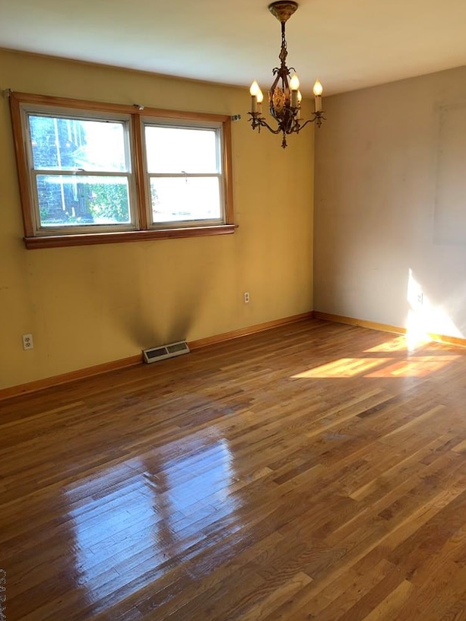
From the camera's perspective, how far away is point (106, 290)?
4131 millimetres

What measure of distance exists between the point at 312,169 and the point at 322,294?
57.9 inches

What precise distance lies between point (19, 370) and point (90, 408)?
741 mm

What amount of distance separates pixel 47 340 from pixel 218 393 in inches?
56.9

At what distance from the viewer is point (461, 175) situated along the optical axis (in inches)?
170

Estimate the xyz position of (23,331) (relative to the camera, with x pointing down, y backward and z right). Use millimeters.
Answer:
(159, -3731, -1621)

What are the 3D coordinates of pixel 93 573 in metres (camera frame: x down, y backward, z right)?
(1.03, -1.89, -0.55)

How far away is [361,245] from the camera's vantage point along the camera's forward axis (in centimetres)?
526

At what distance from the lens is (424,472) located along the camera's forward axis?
2.49 m

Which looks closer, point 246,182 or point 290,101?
point 290,101

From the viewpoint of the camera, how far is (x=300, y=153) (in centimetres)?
541

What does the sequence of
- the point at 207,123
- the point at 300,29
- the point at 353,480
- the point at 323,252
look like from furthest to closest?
1. the point at 323,252
2. the point at 207,123
3. the point at 300,29
4. the point at 353,480

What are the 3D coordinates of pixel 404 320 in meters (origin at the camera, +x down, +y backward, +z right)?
(0.10, -5.00, 1.79)

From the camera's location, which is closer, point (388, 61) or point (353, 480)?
point (353, 480)

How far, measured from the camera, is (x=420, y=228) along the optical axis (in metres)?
4.70

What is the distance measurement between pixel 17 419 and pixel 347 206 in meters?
3.89

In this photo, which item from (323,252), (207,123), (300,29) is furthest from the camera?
(323,252)

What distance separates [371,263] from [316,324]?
0.94m

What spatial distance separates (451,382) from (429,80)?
9.03ft

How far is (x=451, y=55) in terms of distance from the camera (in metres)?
3.80

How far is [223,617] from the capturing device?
167cm

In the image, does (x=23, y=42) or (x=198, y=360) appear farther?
(x=198, y=360)

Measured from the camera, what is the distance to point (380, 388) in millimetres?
3630
